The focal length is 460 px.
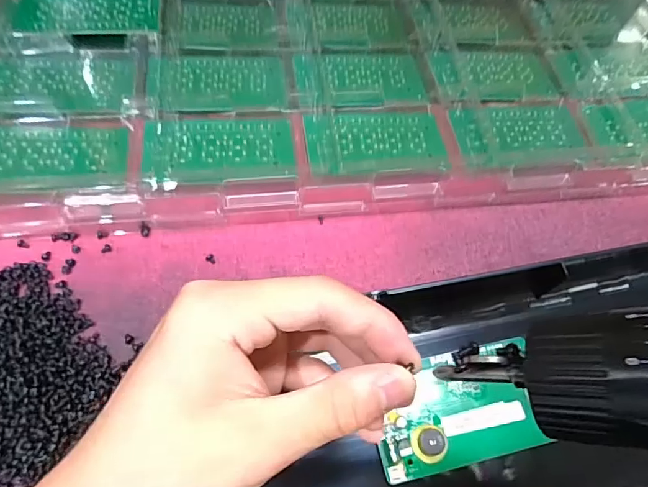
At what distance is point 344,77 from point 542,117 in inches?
6.53

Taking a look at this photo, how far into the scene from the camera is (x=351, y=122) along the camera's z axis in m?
0.36

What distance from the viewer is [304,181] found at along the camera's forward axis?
1.074 feet

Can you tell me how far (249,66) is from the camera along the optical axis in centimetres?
38.1

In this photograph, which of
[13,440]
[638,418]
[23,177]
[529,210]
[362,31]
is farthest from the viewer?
[362,31]

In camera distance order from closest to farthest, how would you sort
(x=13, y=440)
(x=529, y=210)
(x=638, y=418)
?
1. (x=638, y=418)
2. (x=13, y=440)
3. (x=529, y=210)

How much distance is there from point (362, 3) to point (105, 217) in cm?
30.5

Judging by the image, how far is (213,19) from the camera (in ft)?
1.32

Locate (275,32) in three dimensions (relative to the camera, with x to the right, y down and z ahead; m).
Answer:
(-0.042, -0.183, 0.403)

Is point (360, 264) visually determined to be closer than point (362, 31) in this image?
Yes

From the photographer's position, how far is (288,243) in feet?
1.04

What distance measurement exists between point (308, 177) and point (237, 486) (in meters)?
0.22

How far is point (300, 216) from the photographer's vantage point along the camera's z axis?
0.32 metres

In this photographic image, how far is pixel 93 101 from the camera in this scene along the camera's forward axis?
344 millimetres

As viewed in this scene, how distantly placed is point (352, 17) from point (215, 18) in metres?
0.12

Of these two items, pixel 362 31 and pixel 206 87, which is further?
pixel 362 31

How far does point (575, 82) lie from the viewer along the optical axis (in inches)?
15.81

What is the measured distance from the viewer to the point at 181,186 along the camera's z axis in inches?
12.45

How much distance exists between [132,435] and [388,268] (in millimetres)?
202

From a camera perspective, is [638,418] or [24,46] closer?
[638,418]

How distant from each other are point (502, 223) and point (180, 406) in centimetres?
27.0

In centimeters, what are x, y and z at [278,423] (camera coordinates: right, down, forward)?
(-1.5, 5.7, 14.8)

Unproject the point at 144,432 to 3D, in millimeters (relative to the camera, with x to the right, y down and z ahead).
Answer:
(-57, 60, 147)
